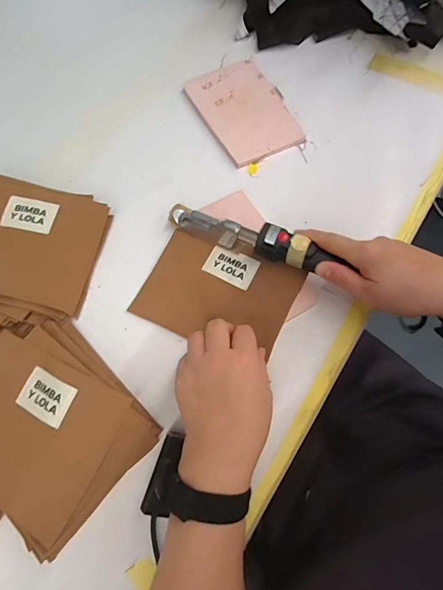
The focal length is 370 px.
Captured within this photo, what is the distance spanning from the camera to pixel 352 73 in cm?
56.9

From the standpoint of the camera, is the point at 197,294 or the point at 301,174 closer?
the point at 197,294

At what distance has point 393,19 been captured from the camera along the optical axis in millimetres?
533

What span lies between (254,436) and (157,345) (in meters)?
0.160

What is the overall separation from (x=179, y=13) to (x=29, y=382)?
70.3 centimetres

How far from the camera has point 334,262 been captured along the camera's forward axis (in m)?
0.376

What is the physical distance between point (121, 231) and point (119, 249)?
0.079ft

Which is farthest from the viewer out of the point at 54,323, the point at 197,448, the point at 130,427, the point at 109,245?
the point at 109,245

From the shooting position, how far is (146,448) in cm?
36.2

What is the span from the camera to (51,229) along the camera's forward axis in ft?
1.432

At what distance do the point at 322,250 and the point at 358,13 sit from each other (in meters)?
0.417

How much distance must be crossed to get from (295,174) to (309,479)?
15.41 inches

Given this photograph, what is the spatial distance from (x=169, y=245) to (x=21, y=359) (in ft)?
0.673

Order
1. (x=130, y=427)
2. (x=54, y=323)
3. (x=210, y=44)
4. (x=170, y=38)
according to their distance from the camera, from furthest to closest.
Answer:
1. (x=170, y=38)
2. (x=210, y=44)
3. (x=54, y=323)
4. (x=130, y=427)

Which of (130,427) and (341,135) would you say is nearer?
(130,427)

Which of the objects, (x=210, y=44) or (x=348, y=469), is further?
(x=210, y=44)

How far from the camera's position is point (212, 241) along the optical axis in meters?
0.450

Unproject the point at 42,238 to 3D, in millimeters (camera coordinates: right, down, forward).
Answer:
(-208, -65, 432)

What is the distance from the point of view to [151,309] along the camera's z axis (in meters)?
0.422

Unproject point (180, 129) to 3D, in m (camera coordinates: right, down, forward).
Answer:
(-0.059, -0.235, 0.526)

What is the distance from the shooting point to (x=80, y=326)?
0.421 metres

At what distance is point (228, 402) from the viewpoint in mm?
310

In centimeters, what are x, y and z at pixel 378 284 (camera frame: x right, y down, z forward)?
(14.4, -0.9, 34.2)
